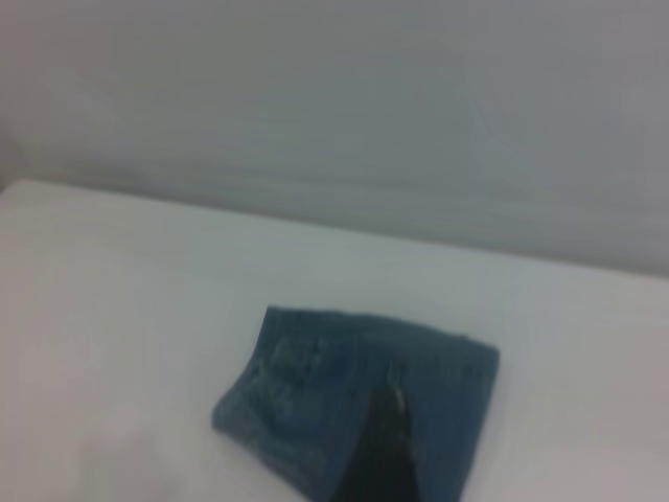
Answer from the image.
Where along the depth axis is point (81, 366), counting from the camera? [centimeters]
Point (81, 366) sits about 79.3 cm away.
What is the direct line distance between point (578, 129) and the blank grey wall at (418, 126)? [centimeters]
19.7 cm
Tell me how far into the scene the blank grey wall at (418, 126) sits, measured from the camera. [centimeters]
84.6 cm from the camera.
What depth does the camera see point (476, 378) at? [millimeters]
Its depth is about 685 mm.
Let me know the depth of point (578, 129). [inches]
Close to 30.7 in.
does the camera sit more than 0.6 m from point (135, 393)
Yes.
